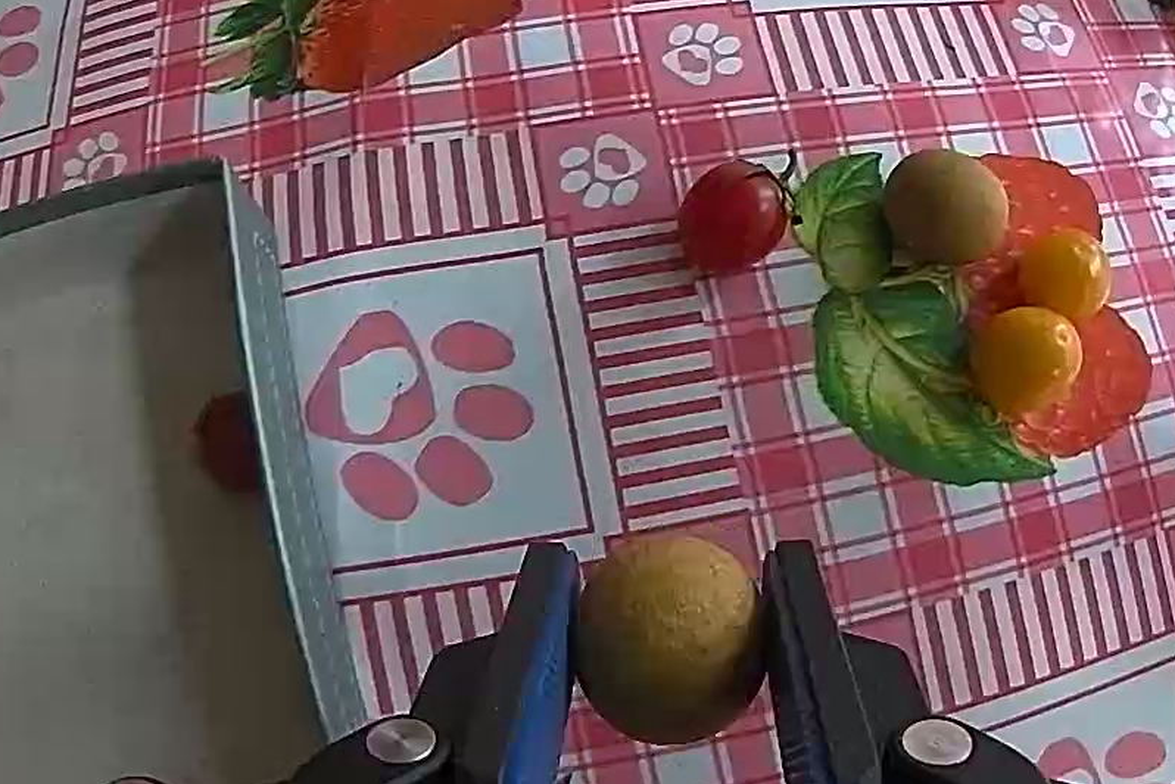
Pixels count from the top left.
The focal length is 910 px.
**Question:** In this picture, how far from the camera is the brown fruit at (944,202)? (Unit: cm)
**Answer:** 18.6

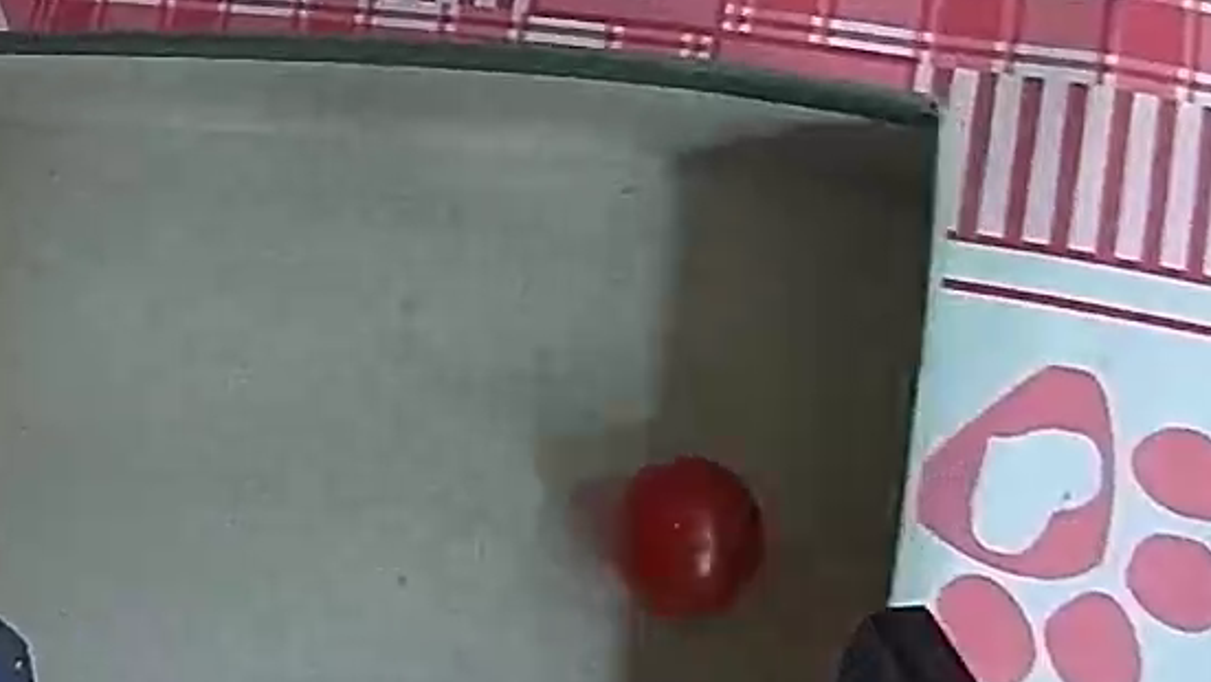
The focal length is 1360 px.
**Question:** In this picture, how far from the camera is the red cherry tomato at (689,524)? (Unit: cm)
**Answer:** 17.4

